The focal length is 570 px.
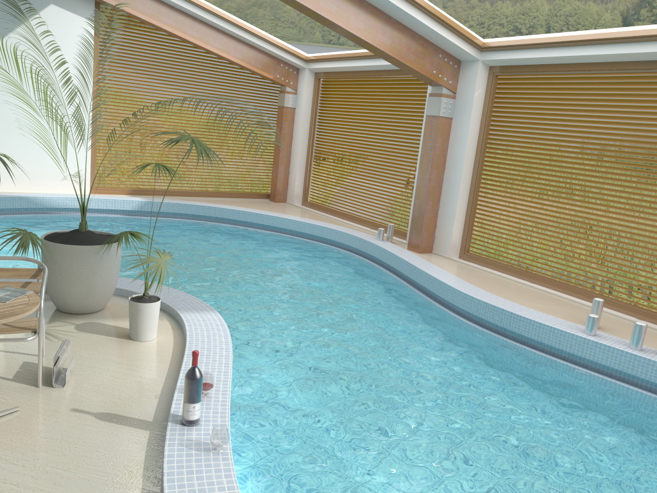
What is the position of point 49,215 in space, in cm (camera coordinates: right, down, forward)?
(-502, -56, 1025)

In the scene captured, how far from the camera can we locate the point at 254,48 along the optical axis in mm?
12135

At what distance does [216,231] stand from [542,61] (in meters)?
6.12

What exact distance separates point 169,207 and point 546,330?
7.67 metres

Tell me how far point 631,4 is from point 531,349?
11.5 metres

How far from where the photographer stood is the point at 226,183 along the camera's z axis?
738 inches

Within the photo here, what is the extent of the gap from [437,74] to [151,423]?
6921 millimetres

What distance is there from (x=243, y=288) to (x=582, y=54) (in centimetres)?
517

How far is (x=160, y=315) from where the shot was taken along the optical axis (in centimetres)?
515

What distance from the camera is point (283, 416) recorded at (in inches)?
162

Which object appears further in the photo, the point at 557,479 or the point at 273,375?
the point at 273,375

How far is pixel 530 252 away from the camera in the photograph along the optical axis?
51.3 ft

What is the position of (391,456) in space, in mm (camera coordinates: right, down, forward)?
(419, 1393, 3772)

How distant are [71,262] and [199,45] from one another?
7978 millimetres

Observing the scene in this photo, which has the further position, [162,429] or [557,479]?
[557,479]

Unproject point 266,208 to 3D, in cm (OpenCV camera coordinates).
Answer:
(-132, -80, 1217)

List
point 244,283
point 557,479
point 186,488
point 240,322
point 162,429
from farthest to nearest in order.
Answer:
point 244,283 → point 240,322 → point 557,479 → point 162,429 → point 186,488

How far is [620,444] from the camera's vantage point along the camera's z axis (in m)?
4.28

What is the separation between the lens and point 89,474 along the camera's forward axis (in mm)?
2841

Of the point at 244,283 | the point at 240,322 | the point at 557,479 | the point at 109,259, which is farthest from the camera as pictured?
the point at 244,283

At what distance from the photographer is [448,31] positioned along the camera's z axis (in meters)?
8.04

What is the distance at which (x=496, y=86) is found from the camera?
29.2 ft
